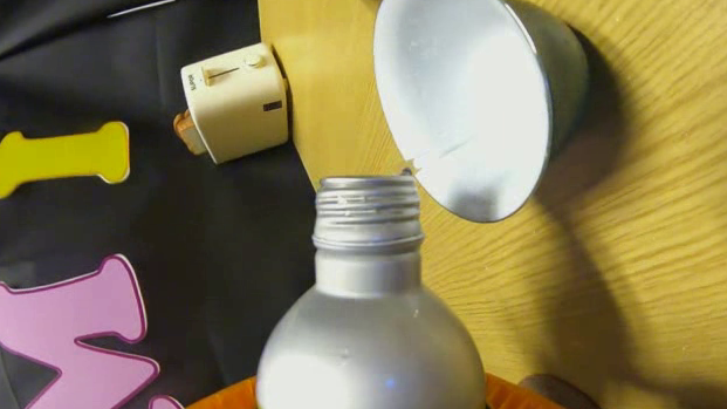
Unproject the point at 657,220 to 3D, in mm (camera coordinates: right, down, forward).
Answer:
(101, 7, 99)

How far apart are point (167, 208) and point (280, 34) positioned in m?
0.34

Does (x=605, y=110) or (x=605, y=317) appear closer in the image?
(x=605, y=110)

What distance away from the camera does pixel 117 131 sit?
1.747ft

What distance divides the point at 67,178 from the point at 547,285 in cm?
66.2

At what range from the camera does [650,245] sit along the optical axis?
105 millimetres

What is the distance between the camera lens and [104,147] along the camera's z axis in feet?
1.70

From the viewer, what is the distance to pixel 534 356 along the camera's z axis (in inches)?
8.09

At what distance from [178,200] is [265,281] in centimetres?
20.3

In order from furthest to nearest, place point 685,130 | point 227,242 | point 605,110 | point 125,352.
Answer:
point 227,242 > point 125,352 > point 605,110 > point 685,130

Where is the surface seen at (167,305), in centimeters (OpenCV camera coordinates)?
(-27.1, 15.8, 45.1)

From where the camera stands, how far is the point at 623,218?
114 millimetres

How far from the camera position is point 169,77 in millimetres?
566

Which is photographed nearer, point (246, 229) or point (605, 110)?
point (605, 110)

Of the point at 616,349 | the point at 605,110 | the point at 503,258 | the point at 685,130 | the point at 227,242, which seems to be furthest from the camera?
the point at 227,242

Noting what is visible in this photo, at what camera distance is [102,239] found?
480 millimetres

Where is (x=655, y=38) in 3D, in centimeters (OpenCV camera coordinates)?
(8.4, -5.4, 7.3)

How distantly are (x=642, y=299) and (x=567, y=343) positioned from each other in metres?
0.07

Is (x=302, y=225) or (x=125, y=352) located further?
(x=302, y=225)

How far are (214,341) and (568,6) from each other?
1.721 ft

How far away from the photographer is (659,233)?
100 mm

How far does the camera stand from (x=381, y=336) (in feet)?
0.25

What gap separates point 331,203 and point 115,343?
19.32 inches
